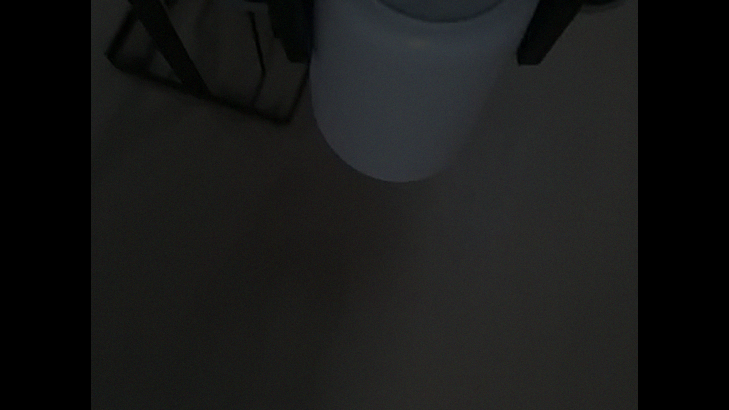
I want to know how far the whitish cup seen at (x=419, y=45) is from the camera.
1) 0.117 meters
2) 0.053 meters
1) 0.117 meters
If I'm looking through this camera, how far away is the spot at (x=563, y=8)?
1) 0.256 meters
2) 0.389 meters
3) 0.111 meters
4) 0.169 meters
3) 0.111 meters
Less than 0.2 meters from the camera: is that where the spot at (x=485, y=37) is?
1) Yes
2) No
1) Yes
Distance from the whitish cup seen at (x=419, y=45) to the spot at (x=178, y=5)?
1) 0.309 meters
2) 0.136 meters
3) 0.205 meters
1) 0.309 meters
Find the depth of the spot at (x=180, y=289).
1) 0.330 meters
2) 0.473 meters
1) 0.330 meters
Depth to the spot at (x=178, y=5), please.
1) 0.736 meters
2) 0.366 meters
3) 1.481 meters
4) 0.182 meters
2) 0.366 meters
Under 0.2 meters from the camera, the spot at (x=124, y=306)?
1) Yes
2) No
2) No
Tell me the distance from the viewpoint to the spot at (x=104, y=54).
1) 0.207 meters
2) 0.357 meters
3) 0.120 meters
2) 0.357 meters
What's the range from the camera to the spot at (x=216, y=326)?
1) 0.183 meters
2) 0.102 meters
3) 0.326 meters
3) 0.326 meters
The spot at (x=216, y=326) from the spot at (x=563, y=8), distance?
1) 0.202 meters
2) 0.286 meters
2) 0.286 meters
